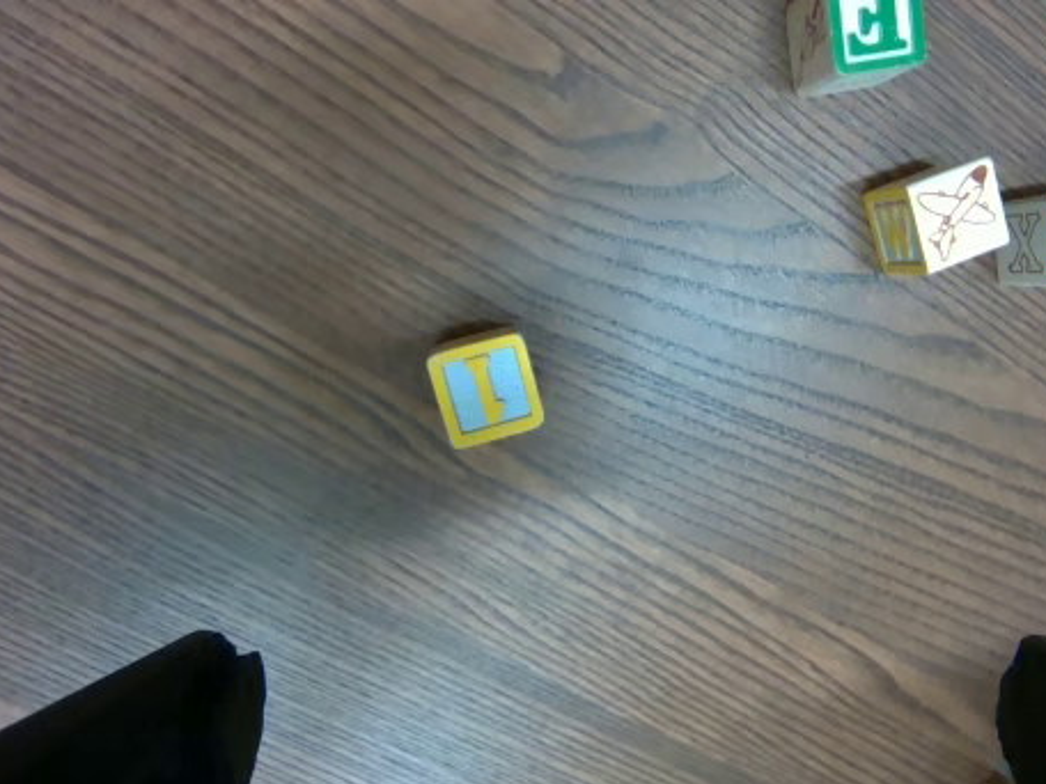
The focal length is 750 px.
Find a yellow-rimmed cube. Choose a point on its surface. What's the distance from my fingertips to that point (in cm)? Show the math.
Where the fingertips would meet: pixel (597, 679), depth ≈ 9.5 cm
Yellow-rimmed cube: pixel (480, 370), depth ≈ 22.4 cm
Ahead = object depth - fingertip depth = 22.4 - 9.5 = 12.9 cm
Right of the fingertips ≈ -3.6 cm
Down from the fingertips ≈ -4.8 cm
Distance = sqrt(ahead^2 + right^2 + down^2) = sqrt(12.9^2 + (-3.6)^2 + (-4.8)^2) = 14.2 cm
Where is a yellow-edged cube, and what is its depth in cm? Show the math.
Pixel: (934, 214)
Edges: (925, 172), (949, 265)
Span in pixels = sqrt((949 - 925)^2 + (265 - 172)^2) = 96 px
True span ≈ 3.1 cm
Depth = focal length * true span / span in pixels = 750 * 3.1 / 96 = 24.2 cm
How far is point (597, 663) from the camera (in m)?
0.282
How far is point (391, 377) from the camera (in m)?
0.251
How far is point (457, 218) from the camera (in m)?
0.245
